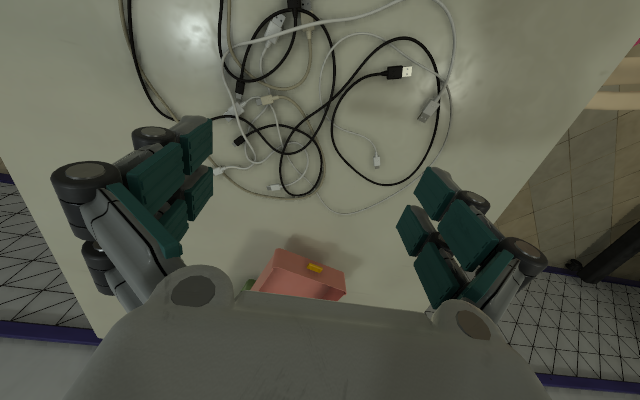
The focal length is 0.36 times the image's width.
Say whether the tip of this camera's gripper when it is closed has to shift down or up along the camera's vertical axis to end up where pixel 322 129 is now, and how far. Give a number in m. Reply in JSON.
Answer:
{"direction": "up", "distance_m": 0.093}

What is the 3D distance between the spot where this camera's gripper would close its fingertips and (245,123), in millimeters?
260

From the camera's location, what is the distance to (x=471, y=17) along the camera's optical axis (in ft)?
0.971

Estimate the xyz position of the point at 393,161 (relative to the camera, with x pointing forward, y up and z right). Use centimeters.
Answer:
(40.0, 6.2, 11.9)

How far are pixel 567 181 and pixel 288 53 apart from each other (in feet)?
5.328

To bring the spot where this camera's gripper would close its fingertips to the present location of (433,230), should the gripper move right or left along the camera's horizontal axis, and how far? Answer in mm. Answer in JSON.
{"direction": "right", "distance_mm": 66}

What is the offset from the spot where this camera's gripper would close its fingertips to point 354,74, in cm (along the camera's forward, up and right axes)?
(17.7, 15.3, 4.7)

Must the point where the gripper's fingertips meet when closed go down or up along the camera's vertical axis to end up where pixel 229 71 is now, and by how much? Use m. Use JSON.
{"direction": "up", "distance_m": 0.153}

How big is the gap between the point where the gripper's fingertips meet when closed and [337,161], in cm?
25.7

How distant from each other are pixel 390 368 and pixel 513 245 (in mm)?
77

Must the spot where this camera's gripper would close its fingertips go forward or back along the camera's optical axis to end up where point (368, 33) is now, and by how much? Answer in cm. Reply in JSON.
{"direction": "forward", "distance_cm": 15.3}

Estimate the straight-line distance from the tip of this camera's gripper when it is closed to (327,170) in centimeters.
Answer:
26.2

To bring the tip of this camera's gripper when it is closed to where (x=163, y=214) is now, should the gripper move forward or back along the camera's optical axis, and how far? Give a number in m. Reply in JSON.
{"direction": "back", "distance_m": 0.045}

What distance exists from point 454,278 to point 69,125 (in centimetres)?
51.4

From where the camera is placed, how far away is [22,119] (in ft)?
1.164

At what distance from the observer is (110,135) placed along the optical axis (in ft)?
1.213

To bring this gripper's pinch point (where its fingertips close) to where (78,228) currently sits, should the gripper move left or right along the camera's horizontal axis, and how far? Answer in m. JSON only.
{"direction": "left", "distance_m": 0.069}

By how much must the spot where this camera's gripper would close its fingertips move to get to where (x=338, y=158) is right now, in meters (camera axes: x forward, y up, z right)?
(0.247, 0.055, 0.031)

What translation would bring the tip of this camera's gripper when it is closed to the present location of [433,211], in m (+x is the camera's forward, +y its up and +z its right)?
(-0.019, -0.018, 0.061)

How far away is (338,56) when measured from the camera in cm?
31.7
